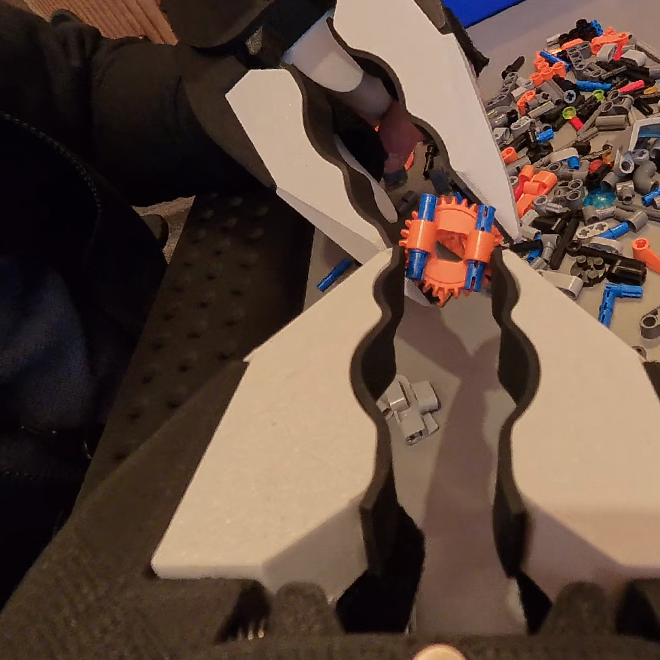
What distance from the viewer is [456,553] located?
0.192 metres

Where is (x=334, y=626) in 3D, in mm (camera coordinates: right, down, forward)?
(2, 31, 60)

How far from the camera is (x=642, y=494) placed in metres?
0.065

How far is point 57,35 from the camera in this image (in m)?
0.417

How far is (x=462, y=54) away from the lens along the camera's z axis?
0.508 ft

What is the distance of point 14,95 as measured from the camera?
0.383 m

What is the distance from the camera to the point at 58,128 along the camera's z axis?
0.407m

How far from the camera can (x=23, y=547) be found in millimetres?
282

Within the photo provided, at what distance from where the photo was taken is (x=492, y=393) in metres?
0.221

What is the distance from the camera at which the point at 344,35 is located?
6.84 inches
